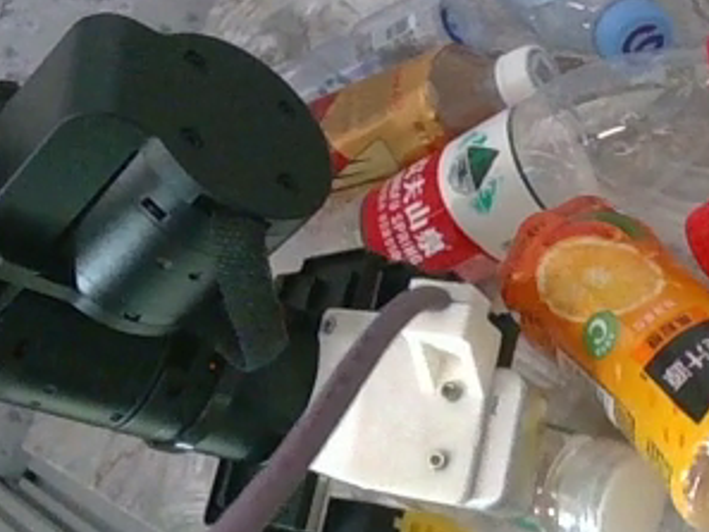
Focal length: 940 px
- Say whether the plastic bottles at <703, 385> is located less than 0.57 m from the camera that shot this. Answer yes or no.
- yes
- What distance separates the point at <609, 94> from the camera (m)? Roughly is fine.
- 0.37 m
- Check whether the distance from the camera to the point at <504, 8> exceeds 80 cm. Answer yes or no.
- no
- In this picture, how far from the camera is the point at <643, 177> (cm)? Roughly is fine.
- 37 cm
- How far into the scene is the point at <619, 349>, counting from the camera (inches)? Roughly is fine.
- 12 in
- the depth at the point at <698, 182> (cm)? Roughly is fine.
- 37 cm
